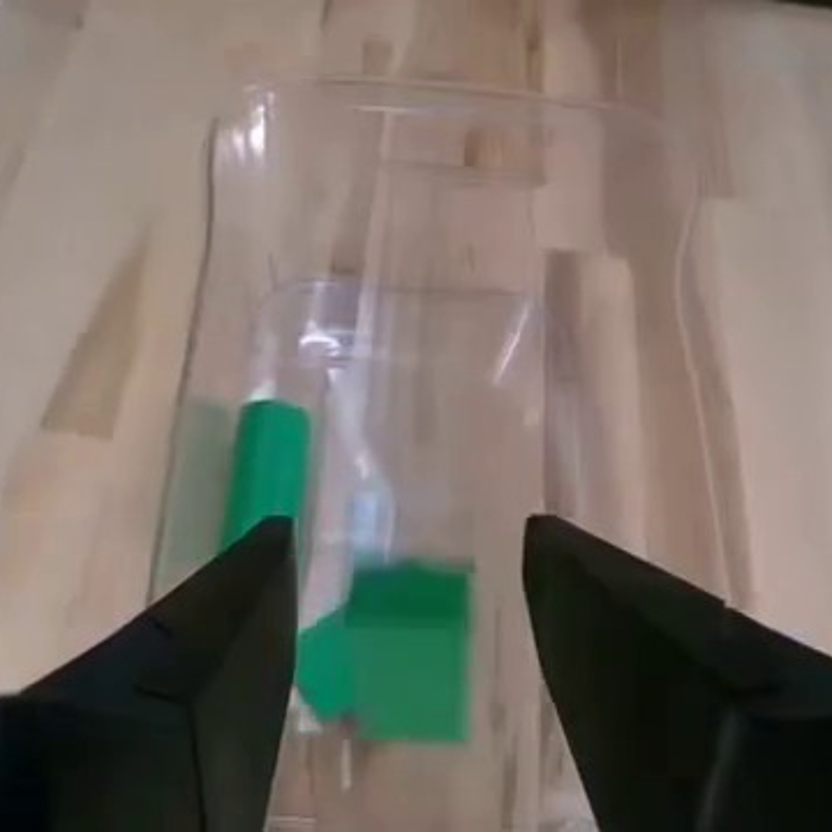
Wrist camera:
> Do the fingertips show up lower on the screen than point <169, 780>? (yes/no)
No
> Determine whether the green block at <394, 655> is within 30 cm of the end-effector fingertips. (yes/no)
Yes
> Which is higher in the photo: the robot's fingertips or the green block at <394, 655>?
The robot's fingertips
